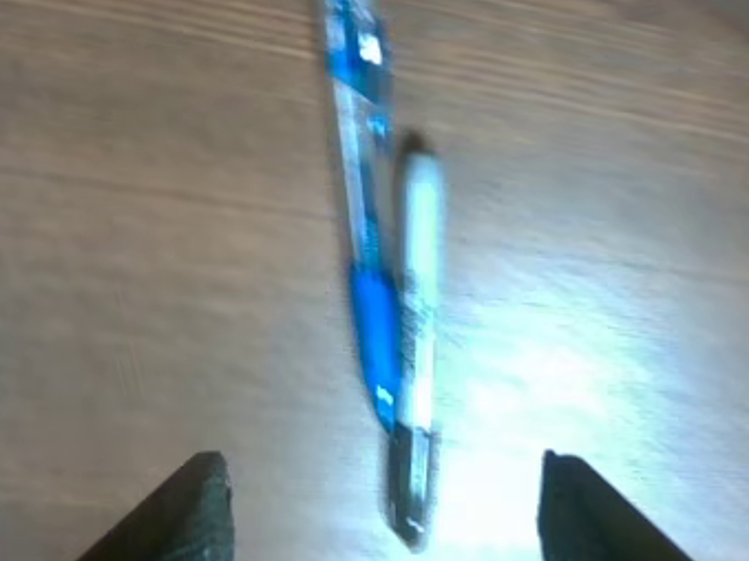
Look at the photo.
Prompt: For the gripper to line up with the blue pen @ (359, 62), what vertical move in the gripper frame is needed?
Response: Looks like 3.0 cm up.

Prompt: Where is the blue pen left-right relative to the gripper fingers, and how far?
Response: Should be 0.9 cm to the left.

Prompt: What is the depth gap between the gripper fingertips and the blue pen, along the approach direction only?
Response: That'd be 12.3 cm.

